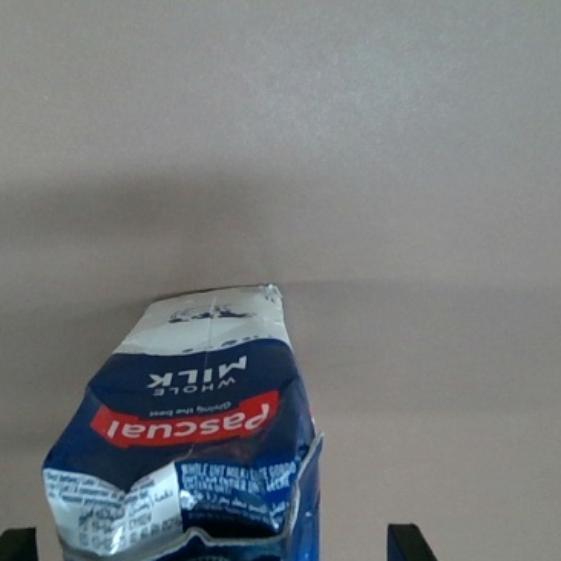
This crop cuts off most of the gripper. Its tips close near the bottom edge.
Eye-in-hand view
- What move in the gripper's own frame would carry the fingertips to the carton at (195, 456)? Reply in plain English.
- Seen from the gripper's frame, the fingertips reach the carton at (195, 456) by moving 0.3 centimeters left, 2.7 centimeters up and 1.3 centimeters back.
